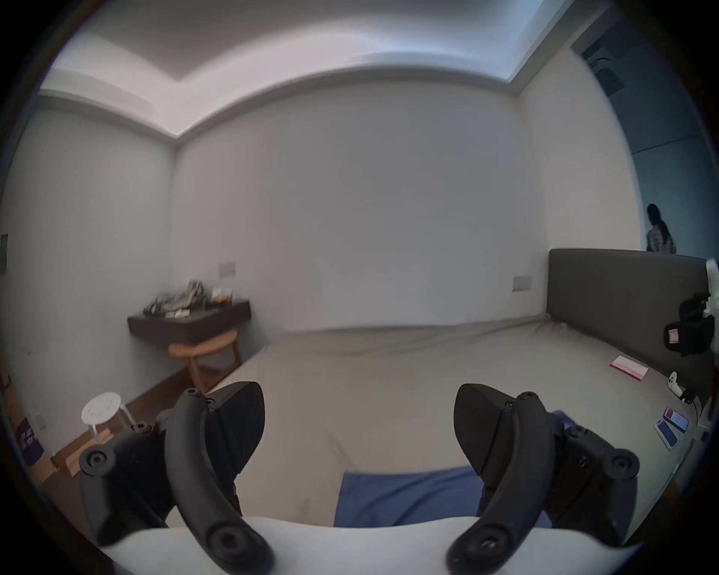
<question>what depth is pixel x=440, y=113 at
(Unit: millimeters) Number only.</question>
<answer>1131</answer>
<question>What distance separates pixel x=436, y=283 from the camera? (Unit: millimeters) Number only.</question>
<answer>1328</answer>
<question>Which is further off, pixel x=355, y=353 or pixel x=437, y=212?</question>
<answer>pixel x=437, y=212</answer>
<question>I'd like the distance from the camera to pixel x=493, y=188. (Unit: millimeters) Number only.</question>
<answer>1186</answer>
